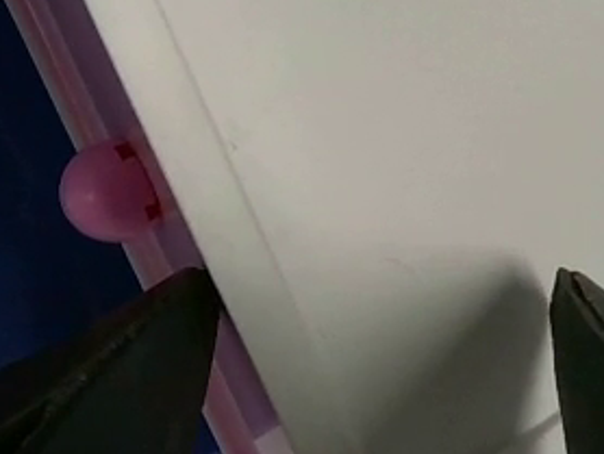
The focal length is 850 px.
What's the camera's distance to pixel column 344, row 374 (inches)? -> 5.3 inches.
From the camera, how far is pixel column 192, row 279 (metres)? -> 0.144 metres.
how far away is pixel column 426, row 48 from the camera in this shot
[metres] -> 0.140 metres.
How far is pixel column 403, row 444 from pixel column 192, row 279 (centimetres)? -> 4.4 centimetres.
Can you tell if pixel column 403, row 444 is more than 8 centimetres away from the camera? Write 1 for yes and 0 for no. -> 1
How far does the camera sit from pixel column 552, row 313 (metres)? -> 0.146 metres.
